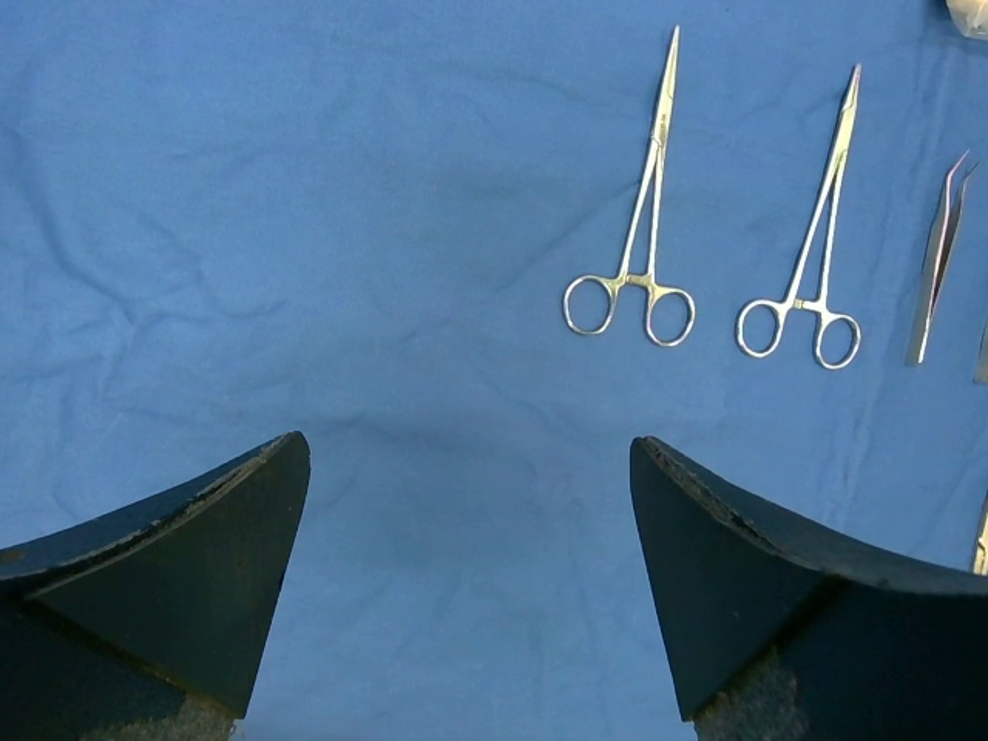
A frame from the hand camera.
Closer to the TCP: the tweezers @ (951, 204) or the instrument @ (664, 108)? Format: JSON
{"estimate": "instrument"}
Which way must you shift to be aligned with the blue cloth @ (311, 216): left or right? Format: JSON
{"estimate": "left"}
Looking down the gripper's axis, how far ahead of the tips is the blue cloth in inches? Format: JSON
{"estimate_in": 6.0}
